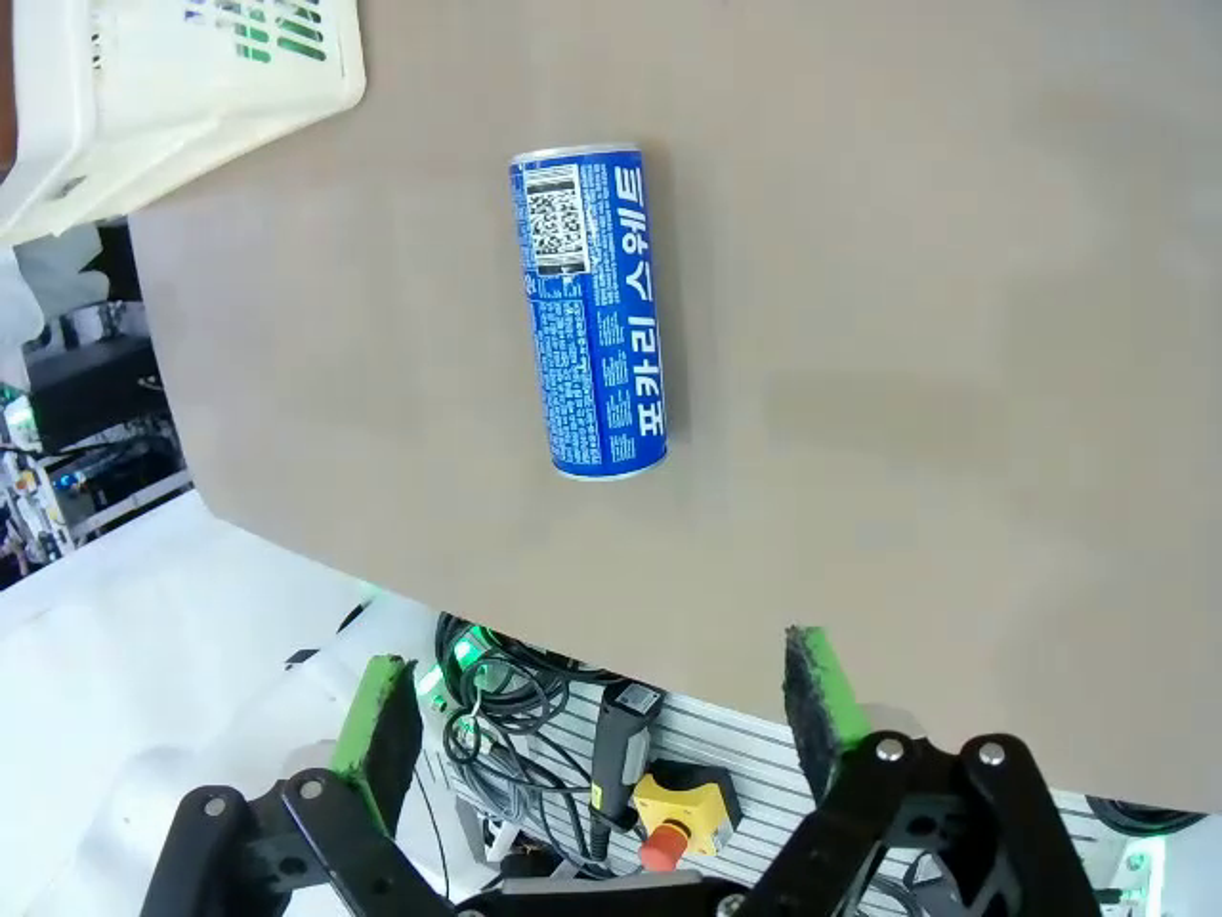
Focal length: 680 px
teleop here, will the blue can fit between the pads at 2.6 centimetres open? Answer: No
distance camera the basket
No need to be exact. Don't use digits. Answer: Twenty-two centimetres
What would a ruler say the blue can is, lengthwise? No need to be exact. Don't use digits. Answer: Twelve centimetres
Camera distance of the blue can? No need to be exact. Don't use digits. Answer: Twenty-three centimetres
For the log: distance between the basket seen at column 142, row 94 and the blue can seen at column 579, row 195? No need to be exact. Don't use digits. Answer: Twenty centimetres
